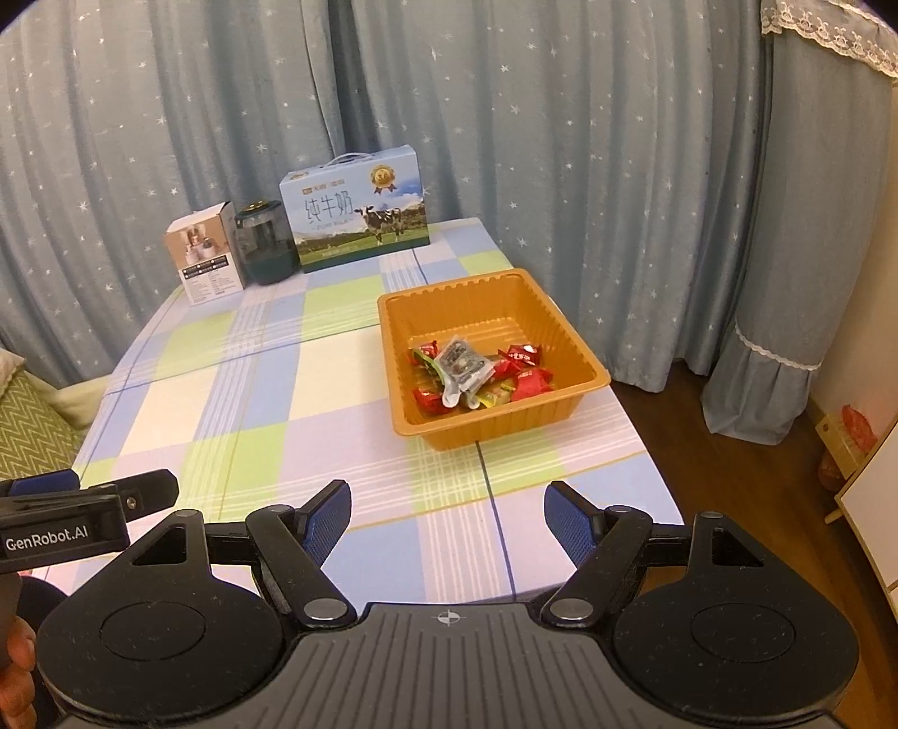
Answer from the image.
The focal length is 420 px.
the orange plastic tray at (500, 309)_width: 21.4 centimetres.
